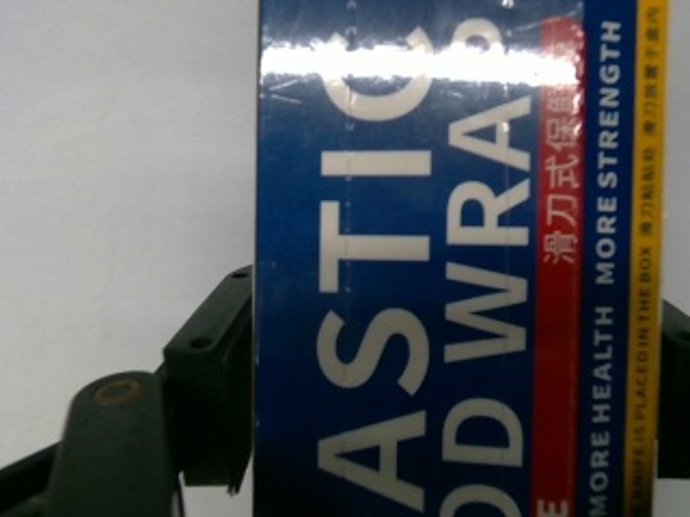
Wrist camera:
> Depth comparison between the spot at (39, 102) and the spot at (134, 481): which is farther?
Of the two, the spot at (39, 102) and the spot at (134, 481), the farther is the spot at (39, 102).
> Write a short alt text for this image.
Close-up of a blue food wrap box with sideways white lettering between black gripper fingers.
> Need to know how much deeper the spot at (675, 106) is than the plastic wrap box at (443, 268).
Compared with the plastic wrap box at (443, 268), the spot at (675, 106) is farther from the lens by 4.9 cm.
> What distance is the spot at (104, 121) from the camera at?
The z-distance from the camera to the spot at (104, 121) is 12.3 cm.
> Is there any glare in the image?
Yes, a bright band of reflected light crosses the upper part of the shiny packaging and washes out some of the printing.
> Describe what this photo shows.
A blue box with large white lettering, a red stripe and a yellow edge strip is seen up close, with its text running sideways. Black gripper parts are visible on both sides of it. The background is a plain, pale grey surface.
